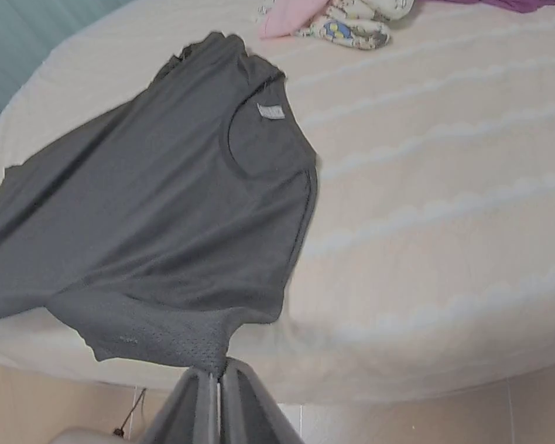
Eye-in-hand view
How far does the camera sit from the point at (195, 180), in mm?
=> 316 millimeters
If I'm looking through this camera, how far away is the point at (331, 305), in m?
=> 0.229 meters
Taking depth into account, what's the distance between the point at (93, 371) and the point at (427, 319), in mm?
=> 356 millimeters
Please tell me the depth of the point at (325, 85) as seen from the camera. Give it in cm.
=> 35.8 centimeters
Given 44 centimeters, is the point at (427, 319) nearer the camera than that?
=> Yes
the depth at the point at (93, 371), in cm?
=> 30.2 centimeters
